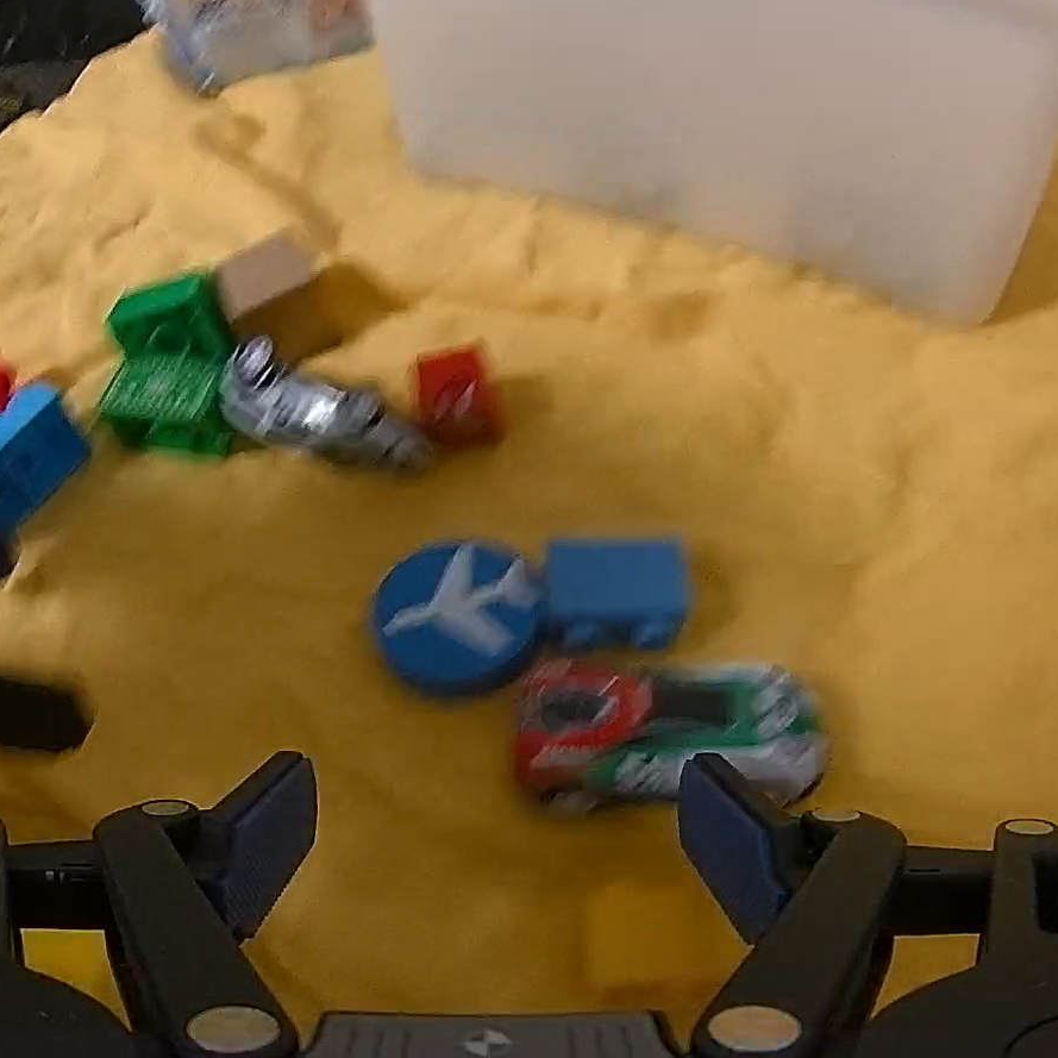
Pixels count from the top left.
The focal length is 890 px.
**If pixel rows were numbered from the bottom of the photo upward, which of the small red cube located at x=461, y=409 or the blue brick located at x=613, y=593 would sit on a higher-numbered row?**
the small red cube

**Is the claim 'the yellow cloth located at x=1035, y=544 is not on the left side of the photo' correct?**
yes

